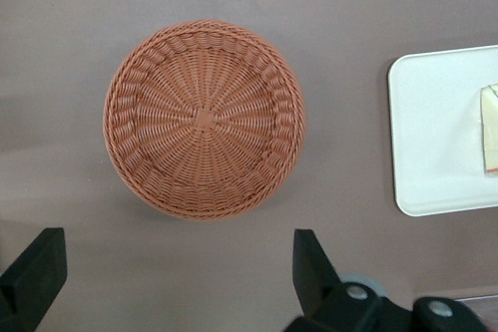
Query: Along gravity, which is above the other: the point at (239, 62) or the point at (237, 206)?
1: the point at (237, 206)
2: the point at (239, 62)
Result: 1
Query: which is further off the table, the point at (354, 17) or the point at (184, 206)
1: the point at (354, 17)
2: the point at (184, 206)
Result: 2
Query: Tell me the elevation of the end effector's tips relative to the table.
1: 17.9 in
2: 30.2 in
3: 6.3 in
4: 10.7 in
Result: 1
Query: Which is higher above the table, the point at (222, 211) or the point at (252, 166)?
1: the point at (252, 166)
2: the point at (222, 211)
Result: 2
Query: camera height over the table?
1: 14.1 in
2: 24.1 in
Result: 2
